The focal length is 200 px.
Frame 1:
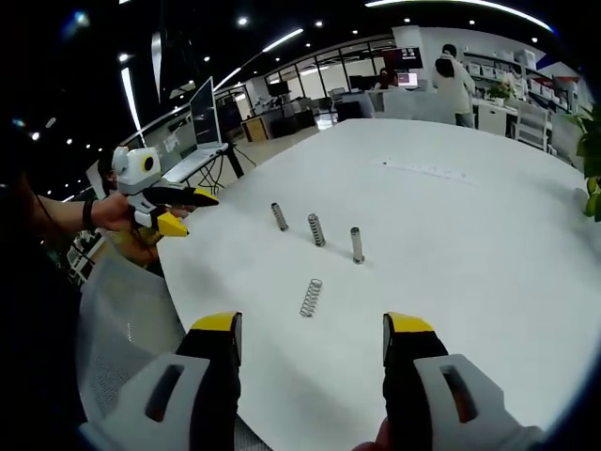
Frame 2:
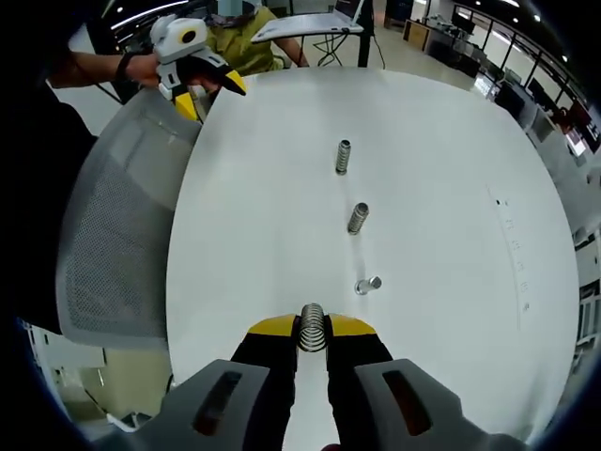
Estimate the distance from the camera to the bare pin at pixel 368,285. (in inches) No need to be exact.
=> Its depth is about 7 in.
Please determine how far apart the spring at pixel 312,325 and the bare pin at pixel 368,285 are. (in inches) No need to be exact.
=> Roughly 3 in in a straight line.
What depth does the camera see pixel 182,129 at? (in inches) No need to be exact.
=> It's about 13 in away.
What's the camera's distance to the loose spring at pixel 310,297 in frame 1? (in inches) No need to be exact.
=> Roughly 10 in.
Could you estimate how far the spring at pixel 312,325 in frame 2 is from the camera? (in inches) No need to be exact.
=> I'd say 4 in.
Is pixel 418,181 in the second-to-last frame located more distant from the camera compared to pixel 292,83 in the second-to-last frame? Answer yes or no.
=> No.
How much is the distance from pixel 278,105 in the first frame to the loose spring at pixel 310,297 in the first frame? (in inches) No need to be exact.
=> 216 in or so.
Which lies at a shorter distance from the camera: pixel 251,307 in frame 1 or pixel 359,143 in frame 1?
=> Pixel 251,307 in frame 1 sits closer.
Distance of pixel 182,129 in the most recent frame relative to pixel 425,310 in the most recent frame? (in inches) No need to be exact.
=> 22 in or so.
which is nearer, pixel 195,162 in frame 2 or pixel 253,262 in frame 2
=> Pixel 253,262 in frame 2 is closer.
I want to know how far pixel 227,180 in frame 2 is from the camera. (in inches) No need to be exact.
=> The camera is 11 in from pixel 227,180 in frame 2.
